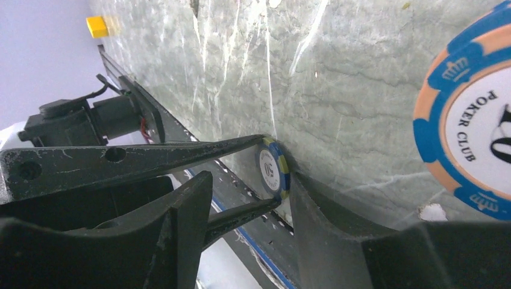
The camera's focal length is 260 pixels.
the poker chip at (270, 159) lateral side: right
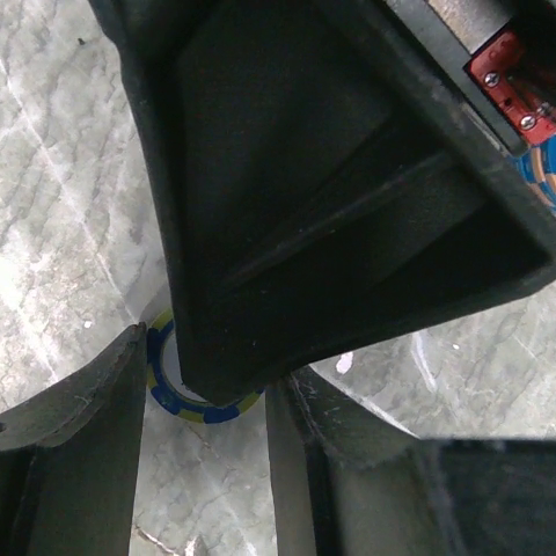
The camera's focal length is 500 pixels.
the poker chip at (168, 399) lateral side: left
